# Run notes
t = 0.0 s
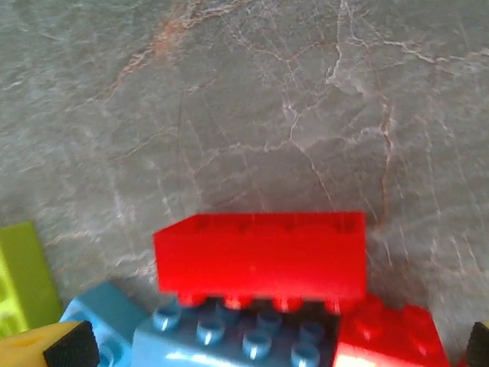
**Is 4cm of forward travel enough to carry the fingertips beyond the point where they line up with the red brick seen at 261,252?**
yes

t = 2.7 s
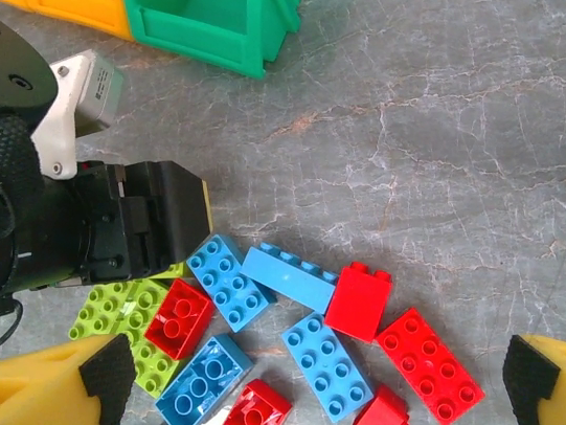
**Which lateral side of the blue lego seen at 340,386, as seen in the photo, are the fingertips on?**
left

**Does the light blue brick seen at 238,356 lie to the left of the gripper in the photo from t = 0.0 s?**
yes

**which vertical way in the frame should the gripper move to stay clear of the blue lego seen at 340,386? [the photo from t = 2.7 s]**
up

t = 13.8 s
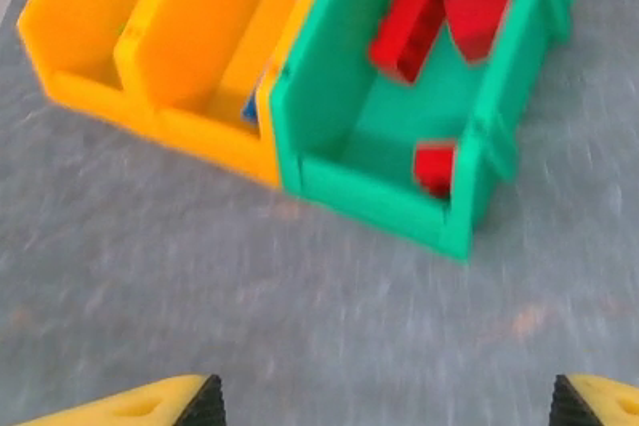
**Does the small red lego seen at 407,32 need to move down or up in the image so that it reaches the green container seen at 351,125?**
down

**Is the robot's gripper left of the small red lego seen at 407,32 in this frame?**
yes

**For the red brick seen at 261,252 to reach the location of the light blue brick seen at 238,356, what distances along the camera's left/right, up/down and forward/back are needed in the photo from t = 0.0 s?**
0.8cm to the left; 3.4cm down; 0.9cm forward

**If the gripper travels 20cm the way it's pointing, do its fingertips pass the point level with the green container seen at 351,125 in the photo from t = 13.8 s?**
no

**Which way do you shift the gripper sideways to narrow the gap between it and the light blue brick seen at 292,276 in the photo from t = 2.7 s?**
left

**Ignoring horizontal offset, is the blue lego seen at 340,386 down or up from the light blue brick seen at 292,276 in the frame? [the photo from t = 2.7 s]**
down

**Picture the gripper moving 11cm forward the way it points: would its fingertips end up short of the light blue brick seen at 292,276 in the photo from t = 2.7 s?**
yes

